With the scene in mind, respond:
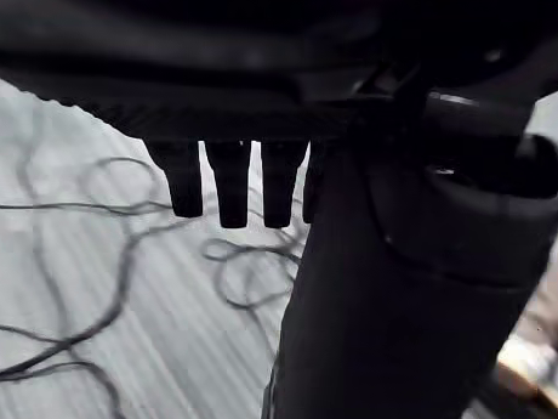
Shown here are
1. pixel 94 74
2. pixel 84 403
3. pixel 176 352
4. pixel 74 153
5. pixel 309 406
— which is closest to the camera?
pixel 94 74

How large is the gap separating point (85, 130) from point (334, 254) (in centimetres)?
114.1

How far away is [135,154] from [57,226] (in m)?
0.330

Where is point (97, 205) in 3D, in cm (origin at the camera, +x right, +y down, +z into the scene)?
(-42.2, -0.6, 86.4)

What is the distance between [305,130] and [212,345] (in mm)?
697

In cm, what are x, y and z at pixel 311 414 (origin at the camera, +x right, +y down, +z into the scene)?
(0.8, 5.3, 9.0)

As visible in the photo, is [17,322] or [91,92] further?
[17,322]

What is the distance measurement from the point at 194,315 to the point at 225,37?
739 mm

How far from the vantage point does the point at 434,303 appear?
66 mm

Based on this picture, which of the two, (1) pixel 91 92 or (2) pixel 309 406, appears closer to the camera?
(1) pixel 91 92

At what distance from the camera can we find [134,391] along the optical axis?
58.6cm

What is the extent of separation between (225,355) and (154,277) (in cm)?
22.5

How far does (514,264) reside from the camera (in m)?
0.062

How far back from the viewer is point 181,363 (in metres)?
0.647

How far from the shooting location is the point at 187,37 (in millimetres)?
51

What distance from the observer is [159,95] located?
6.3cm

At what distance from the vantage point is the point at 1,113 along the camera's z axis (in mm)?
986

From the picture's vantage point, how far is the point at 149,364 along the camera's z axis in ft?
2.064

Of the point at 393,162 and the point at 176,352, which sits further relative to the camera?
the point at 176,352

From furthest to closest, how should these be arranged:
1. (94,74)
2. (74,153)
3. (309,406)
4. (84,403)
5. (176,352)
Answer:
1. (74,153)
2. (176,352)
3. (84,403)
4. (309,406)
5. (94,74)

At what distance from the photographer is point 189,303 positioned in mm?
751

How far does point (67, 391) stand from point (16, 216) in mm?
402

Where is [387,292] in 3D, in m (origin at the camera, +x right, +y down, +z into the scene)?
(0.021, 0.016, 0.069)
